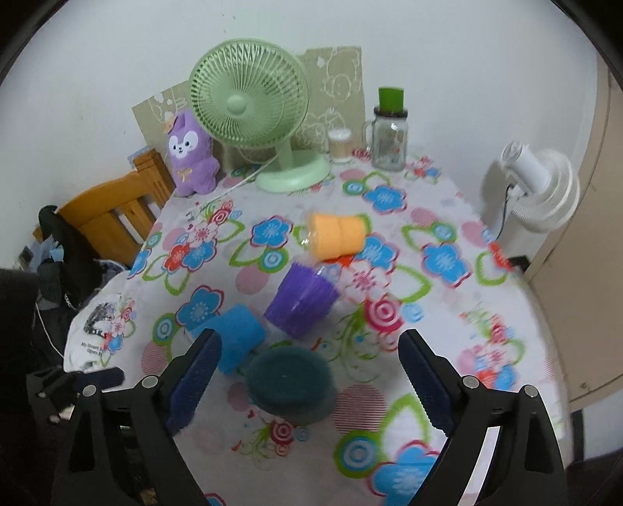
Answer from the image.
Prompt: Find a green desk fan and give the pixel. Don't guess: give 'n/a' if it isn't shown.
Response: (268, 117)

Prompt: Locate a teal cup and estimate the distance from the camera (cm). Don't guess: give 'n/a' if it isn't shown.
Response: (290, 383), 15 centimetres

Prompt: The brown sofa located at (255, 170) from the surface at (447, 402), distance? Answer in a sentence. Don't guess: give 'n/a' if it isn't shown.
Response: n/a

Prompt: Give a pixel on a small container, and its distance along the optical axis in cm. Don't guess: give 'n/a' if it isn't shown.
Response: (339, 144), 50 centimetres

